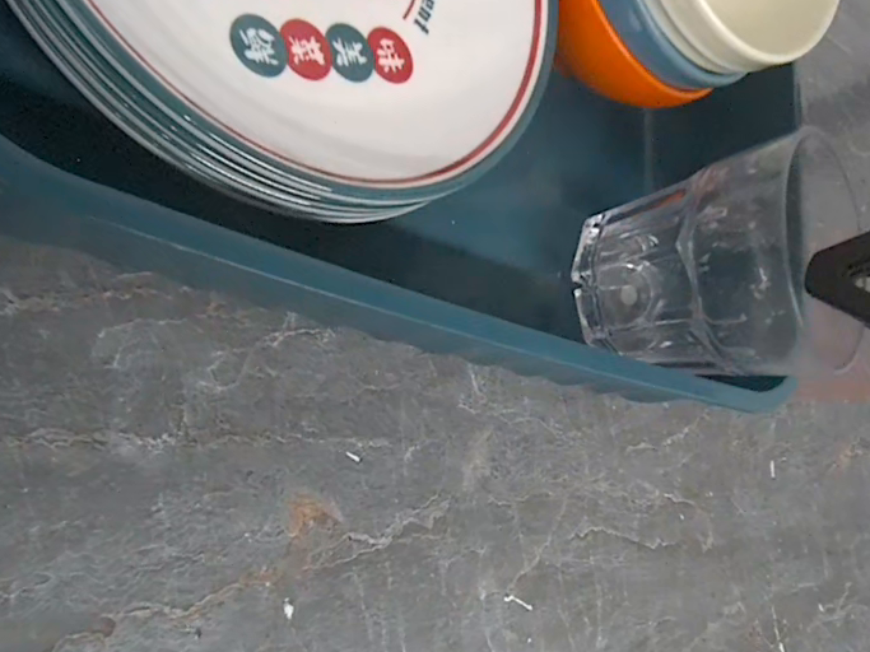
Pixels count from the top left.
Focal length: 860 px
[request] Turned upside down by a half turn, would the image show the faint frosted translucent cup in its right half?
Options: yes | no
[reply] no
[request] Suppose the orange bowl at <599, 61> gets nudged to the right in the picture; would it end up more centred?
Options: yes | no
[reply] no
